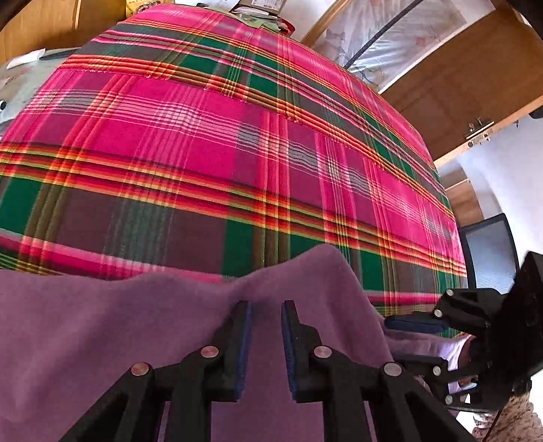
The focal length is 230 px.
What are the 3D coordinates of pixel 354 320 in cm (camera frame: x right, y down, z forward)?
(5.8, 6.7, 13.9)

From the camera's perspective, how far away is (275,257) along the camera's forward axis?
0.155 metres

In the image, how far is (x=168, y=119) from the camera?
6.15 inches

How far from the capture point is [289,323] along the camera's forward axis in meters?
0.096

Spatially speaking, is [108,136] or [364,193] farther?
[364,193]

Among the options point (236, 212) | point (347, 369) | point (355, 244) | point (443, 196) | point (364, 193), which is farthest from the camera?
point (443, 196)

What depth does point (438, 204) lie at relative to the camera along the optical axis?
15.50 inches

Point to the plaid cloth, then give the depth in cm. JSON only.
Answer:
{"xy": [202, 142], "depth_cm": 16.3}

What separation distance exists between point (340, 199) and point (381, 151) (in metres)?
0.171

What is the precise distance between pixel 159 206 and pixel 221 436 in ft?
0.473

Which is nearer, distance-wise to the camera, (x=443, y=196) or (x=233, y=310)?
(x=233, y=310)

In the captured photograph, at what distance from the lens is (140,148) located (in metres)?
0.137

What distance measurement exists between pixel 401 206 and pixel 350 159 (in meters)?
0.102

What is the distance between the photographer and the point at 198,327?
4.08 inches

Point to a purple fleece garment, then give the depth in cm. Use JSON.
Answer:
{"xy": [83, 321], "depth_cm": 7.3}

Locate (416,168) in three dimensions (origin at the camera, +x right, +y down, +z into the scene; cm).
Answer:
(28.7, -11.3, 38.7)

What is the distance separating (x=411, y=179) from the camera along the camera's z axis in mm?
344

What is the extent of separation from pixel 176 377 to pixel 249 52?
1.165 ft

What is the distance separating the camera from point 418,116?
3.483ft
